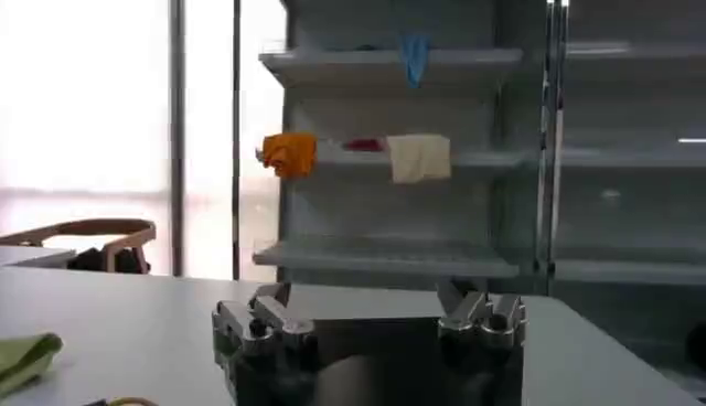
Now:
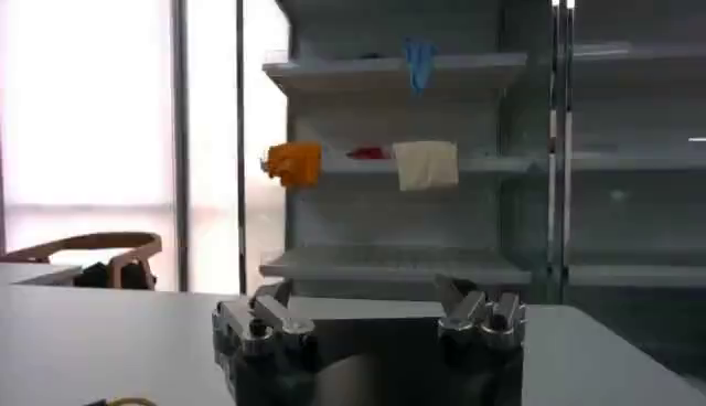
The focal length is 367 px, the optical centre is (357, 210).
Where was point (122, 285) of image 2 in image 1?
[117, 269]
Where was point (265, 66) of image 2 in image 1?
[261, 56]
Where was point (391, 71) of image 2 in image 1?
[387, 64]
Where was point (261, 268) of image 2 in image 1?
[255, 257]
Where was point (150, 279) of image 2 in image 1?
[144, 265]
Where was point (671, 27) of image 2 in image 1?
[663, 27]
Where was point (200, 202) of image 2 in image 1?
[195, 191]
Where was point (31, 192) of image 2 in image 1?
[26, 176]
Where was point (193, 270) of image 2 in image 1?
[187, 256]
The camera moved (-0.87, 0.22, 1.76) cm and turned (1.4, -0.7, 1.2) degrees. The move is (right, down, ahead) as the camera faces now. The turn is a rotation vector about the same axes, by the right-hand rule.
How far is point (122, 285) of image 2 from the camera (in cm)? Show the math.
In image 1: (117, 269)
Lens distortion: small
Without the rotation = (117, 269) rotated by (-1.4, 0.7, -1.2) degrees = (124, 283)
Shift in x = 124 - 122 = 2 px, too small to triangulate
Depth ≈ 165.4 cm
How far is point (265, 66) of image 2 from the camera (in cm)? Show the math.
In image 1: (261, 56)
Lens distortion: small
Without the rotation = (261, 56) rotated by (-1.4, 0.7, -1.2) degrees = (264, 69)
Shift in y = 69 - 66 = 3 px, too small to triangulate
Depth ≈ 129.5 cm
